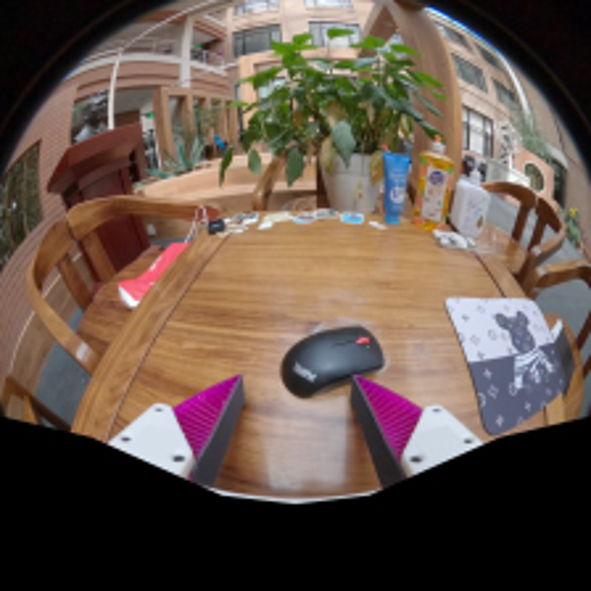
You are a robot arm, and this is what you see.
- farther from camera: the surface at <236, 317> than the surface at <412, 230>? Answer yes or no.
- no
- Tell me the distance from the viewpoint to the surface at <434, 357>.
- 21.2 centimetres
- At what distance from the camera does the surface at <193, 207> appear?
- 68.7 centimetres
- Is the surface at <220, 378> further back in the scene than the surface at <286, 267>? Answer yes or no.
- no
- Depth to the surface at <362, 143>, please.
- 71.0 centimetres
